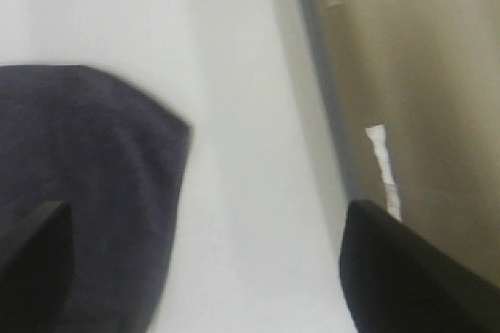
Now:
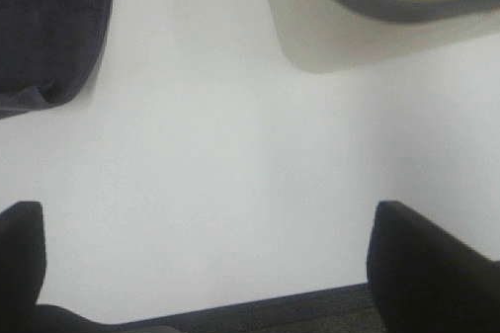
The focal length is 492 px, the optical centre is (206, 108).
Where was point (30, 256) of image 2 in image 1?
on the gripper
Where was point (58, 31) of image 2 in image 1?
[124, 260]
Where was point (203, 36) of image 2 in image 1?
[265, 270]
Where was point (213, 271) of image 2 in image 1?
out of view
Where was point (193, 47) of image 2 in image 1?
[255, 282]
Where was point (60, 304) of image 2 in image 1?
out of view
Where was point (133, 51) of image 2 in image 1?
[197, 284]
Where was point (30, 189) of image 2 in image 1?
out of view
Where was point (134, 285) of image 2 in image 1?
out of view
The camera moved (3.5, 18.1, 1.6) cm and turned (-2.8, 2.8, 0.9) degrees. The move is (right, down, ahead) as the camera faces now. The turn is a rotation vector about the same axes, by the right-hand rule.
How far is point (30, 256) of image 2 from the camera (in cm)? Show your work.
Match in image 1: it moves with the camera, so can't triangulate
Depth by eye ≈ 11.0 cm
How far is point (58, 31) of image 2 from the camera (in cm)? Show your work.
Match in image 1: (124, 260)
Lens distortion: small
Corrected for the turn = (124, 260) rotated by (2.8, -2.8, -0.9) degrees = (103, 237)
Disparity in y = 237 − 31 = 206 px
Pixels from centre = 237 − 108 = 129 px
Depth = (focal length × move down − pixels from centre × move ahead) / disparity = (492 × 18.1 − 129 × 1.6) / 206 = (8905.2 − 206.4) / 206 = 8698.8 / 206 = 42.2 cm
